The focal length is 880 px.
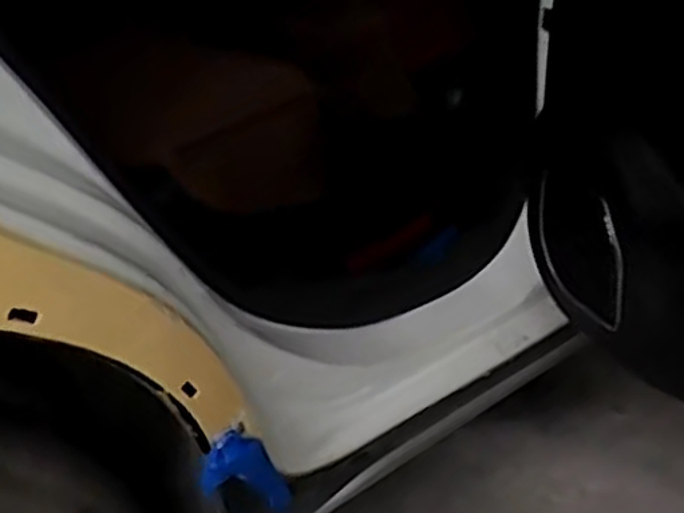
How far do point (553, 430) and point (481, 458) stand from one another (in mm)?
138

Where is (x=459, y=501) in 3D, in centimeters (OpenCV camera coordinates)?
(17.2, 35.7, 127.2)

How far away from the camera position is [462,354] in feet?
3.366

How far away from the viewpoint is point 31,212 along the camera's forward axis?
586 mm

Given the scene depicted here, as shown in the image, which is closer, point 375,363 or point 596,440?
point 375,363

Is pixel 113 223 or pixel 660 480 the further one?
pixel 660 480

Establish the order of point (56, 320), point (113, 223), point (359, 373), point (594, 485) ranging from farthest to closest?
1. point (594, 485)
2. point (359, 373)
3. point (113, 223)
4. point (56, 320)

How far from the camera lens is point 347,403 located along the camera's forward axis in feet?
3.096

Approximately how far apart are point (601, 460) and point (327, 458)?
0.618 meters

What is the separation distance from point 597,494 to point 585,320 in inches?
18.31

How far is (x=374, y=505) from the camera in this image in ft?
4.083

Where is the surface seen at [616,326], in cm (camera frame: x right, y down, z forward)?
(27.9, 7.1, 89.0)

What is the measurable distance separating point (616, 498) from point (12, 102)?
1.021 metres

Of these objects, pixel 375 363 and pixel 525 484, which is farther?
pixel 525 484

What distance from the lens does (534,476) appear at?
132.2cm

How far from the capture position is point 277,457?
853 mm

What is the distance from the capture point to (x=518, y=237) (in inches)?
39.73

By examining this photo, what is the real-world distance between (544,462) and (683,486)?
20.4 cm

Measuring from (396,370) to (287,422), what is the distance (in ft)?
0.579

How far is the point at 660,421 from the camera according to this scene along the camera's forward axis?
136.6cm

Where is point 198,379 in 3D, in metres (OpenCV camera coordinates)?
(-0.113, 0.097, 0.691)

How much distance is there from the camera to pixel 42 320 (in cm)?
56.7

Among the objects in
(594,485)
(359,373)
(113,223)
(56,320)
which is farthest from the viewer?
(594,485)
